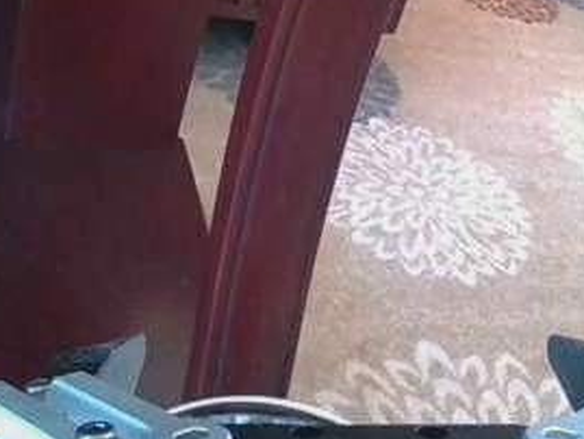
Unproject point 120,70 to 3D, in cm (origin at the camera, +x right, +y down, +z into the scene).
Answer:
(-17.4, -15.2, 86.0)

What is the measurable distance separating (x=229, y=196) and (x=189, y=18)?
363 mm

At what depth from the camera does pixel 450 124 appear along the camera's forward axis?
1.305m

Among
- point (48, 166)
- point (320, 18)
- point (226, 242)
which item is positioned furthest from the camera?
point (48, 166)

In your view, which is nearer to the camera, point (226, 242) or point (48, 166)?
point (226, 242)

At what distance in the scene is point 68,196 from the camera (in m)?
0.833

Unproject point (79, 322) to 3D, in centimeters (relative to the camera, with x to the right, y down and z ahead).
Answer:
(-17.7, 8.5, 72.3)

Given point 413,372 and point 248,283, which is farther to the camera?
point 413,372

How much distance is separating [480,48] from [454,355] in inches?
31.62

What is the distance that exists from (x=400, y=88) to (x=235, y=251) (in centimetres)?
85.4

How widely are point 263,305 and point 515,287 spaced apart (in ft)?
1.799

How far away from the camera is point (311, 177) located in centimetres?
54.2

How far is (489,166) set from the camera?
4.090ft

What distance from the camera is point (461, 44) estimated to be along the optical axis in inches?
60.79

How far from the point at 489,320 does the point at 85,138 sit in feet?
1.627

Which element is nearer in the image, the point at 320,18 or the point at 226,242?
the point at 320,18

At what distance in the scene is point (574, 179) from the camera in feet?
4.204

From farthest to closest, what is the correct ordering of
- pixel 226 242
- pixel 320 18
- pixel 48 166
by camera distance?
pixel 48 166 → pixel 226 242 → pixel 320 18

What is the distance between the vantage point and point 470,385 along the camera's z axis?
898mm

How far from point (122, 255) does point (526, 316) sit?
49.0 cm

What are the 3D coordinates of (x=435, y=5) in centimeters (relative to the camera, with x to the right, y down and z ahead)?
(28.6, -42.6, 165.7)

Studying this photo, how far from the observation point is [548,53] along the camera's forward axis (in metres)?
1.631

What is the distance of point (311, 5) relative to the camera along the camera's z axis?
1.544 feet
